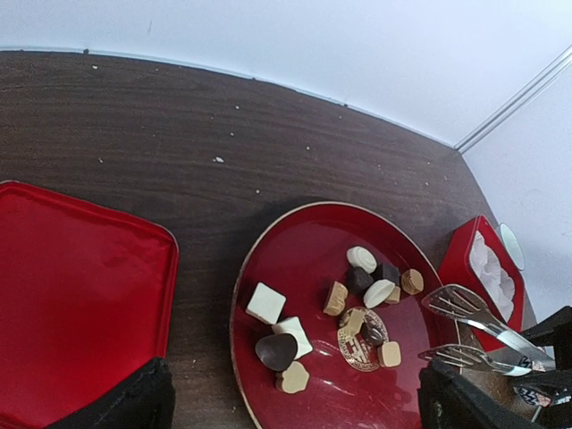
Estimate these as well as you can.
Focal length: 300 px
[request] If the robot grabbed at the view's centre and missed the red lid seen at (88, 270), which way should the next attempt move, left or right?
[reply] left
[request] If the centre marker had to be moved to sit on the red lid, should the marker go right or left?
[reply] left
